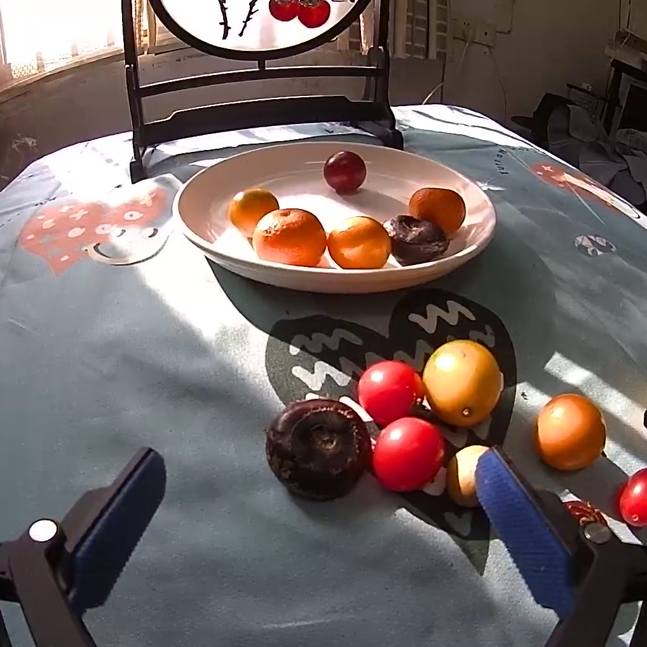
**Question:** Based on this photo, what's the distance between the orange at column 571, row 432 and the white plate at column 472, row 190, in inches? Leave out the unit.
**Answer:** 9.6

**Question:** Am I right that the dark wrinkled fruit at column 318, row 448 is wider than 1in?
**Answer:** Yes.

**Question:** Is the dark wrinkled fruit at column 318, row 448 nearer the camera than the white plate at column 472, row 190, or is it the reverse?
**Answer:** dark wrinkled fruit

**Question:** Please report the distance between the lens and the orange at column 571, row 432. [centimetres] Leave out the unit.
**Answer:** 14.3

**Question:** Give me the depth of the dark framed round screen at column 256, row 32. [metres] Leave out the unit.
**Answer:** 0.388

